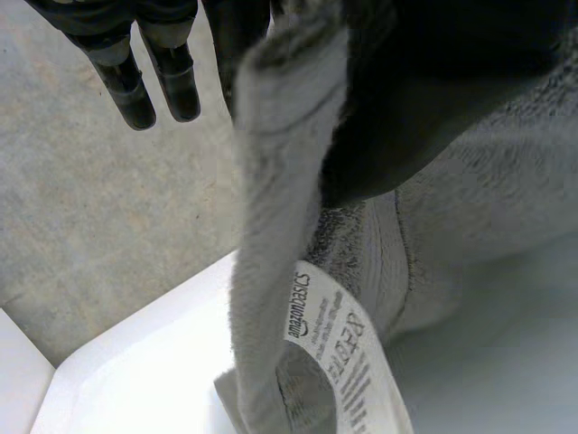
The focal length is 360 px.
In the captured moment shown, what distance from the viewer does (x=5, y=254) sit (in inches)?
23.51

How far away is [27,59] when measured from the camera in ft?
1.879

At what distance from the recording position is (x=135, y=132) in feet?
2.130

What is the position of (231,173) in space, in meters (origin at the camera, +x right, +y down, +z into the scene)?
(-0.120, -0.097, 0.733)

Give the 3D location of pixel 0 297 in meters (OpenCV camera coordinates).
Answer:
(-0.496, 0.132, 0.602)

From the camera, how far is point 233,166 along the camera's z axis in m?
0.731

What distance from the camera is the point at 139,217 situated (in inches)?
26.44

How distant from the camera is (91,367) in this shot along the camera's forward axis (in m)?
0.559

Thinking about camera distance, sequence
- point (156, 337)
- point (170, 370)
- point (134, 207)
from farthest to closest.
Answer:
point (134, 207), point (156, 337), point (170, 370)

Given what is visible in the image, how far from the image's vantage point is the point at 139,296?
690 mm

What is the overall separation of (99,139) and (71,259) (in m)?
0.221

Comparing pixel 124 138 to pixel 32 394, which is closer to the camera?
pixel 32 394

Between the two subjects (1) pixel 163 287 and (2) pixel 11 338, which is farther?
(1) pixel 163 287

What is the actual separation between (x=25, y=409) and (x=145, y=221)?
0.333 m

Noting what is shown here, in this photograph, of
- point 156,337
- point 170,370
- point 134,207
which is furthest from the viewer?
point 134,207

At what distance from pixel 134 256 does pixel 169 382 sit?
0.320 metres

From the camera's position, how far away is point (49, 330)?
2.090 ft

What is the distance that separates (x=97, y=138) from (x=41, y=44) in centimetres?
16.6

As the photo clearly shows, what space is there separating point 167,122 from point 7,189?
0.286 m

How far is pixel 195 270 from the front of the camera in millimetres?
725

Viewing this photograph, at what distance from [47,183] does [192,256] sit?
0.283 metres

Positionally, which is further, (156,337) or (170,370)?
(156,337)

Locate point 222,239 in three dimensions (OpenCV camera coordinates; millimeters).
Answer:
(-140, 40, 740)
